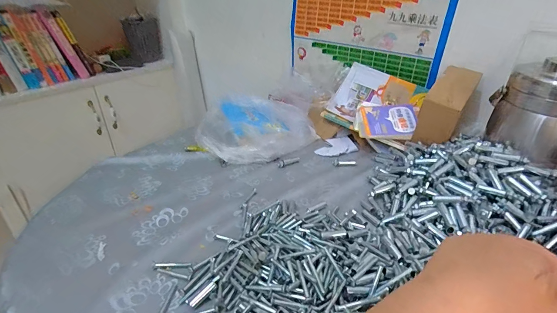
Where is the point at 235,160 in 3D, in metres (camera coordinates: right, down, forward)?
(-0.097, 0.009, 0.689)

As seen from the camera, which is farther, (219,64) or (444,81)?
(219,64)

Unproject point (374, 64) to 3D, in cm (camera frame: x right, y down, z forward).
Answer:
(27.6, -26.4, 87.7)

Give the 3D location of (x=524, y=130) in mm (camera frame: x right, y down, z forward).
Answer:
(448, -47, 559)

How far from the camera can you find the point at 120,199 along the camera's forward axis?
0.58 m

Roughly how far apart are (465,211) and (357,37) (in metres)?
0.58

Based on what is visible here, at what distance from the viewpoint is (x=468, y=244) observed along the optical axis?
238 millimetres

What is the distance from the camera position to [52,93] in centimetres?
104.2

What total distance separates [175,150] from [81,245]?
13.08 inches

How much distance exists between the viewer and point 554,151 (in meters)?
0.54

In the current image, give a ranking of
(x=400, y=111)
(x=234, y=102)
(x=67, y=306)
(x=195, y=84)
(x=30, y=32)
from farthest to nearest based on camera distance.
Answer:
(x=195, y=84) → (x=30, y=32) → (x=234, y=102) → (x=400, y=111) → (x=67, y=306)

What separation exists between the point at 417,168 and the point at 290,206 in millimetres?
258

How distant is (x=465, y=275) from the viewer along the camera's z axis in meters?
0.21

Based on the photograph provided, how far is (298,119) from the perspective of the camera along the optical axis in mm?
778

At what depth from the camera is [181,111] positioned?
1.43 meters

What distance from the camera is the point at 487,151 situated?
1.831ft

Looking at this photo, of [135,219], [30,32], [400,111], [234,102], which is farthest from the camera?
[30,32]

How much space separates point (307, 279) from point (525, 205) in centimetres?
36.6

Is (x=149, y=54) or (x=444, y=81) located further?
(x=149, y=54)

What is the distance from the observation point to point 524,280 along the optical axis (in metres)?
0.19

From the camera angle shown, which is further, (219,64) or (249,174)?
(219,64)

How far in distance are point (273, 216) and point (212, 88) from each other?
3.086 ft

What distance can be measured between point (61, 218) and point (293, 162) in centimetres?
44.8
